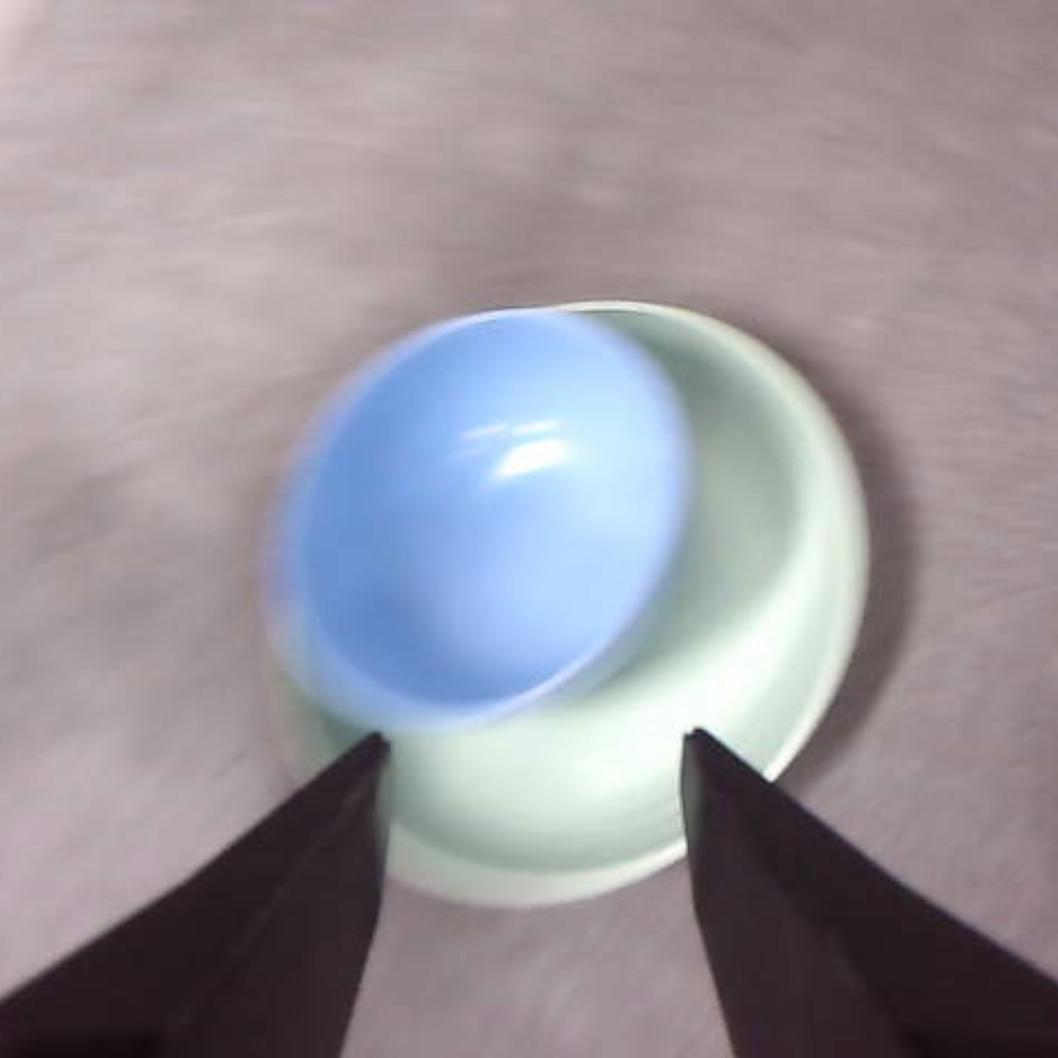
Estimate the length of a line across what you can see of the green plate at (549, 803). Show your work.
Actual size ≈ 17.9 cm
Edges: (541, 903), (759, 344)
Apparent size = √((759 - 541)² + (903 - 344)²) = 600 px
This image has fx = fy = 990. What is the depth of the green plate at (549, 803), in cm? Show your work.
Depth = focal length × actual size / apparent size = 990 × 17.9 / 600 = 29.5 cm
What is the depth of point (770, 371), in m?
0.304
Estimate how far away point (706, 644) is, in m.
0.306
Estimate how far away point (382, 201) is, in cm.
45.1
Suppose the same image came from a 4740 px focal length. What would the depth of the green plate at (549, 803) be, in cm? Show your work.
Depth = focal length × actual size / apparent size = 4740 × 17.9 / 600 = 141.4 cm
